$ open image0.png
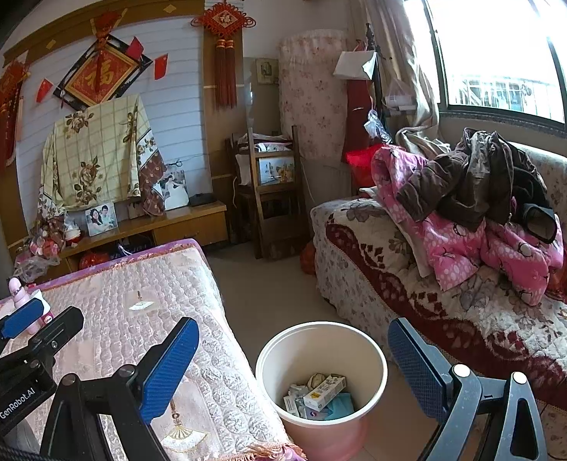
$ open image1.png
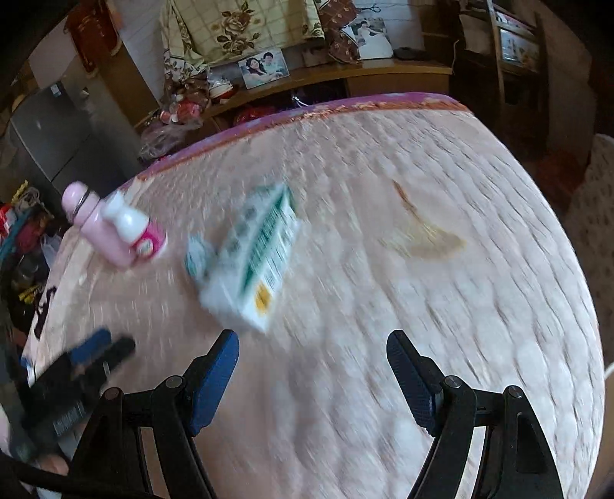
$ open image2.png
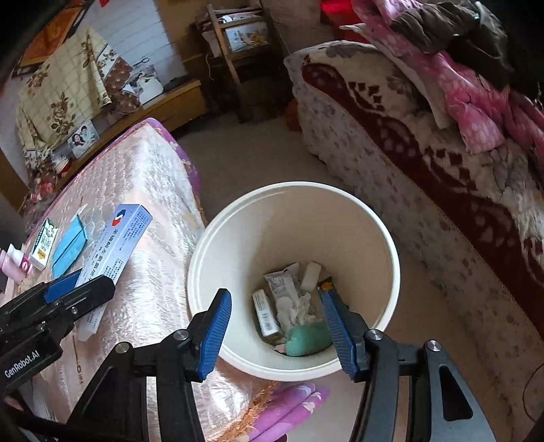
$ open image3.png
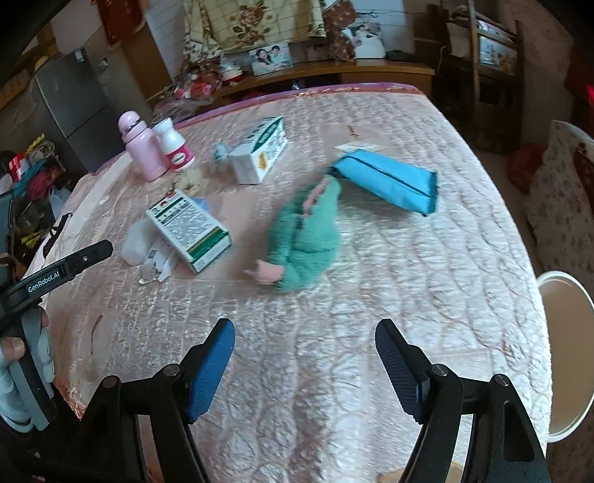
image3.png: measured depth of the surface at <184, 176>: 31.0 cm
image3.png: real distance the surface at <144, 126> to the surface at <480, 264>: 58.0 cm
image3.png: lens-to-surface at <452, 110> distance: 108.2 cm
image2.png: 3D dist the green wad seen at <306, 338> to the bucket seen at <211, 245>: 24.6 cm
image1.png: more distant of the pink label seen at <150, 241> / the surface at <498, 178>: the pink label seen at <150, 241>
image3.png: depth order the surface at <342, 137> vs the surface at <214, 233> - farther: the surface at <342, 137>
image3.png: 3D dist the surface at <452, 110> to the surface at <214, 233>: 161.2 cm
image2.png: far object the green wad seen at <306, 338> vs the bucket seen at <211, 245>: the green wad
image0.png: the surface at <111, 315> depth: 45.8 cm
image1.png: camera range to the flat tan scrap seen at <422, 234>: 19.0 cm
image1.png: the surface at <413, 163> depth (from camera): 24.4 cm
